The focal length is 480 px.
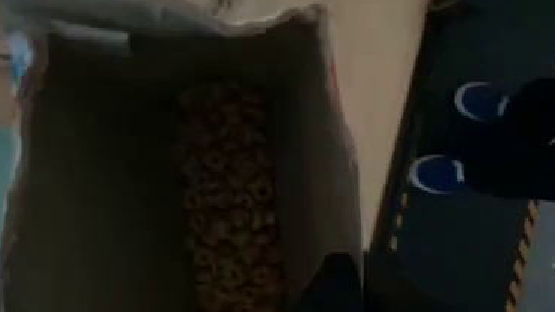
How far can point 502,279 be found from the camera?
1407 millimetres

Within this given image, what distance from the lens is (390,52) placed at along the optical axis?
429mm

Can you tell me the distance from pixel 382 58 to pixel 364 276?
0.365 m

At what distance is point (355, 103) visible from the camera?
42.5 centimetres

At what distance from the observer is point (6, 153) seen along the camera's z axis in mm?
360

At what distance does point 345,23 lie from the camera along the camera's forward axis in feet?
1.377

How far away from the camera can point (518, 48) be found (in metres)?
1.526

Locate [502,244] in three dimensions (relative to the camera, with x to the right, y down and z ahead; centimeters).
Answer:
(68.7, 26.8, 140.8)

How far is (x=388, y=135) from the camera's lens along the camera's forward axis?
0.432m

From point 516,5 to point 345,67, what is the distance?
53.69 inches

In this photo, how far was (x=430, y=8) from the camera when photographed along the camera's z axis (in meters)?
0.434

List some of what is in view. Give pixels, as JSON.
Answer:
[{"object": "open cereal box", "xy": [136, 203]}]

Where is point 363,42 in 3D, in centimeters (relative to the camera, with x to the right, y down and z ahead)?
(7.5, -9.8, 42.4)
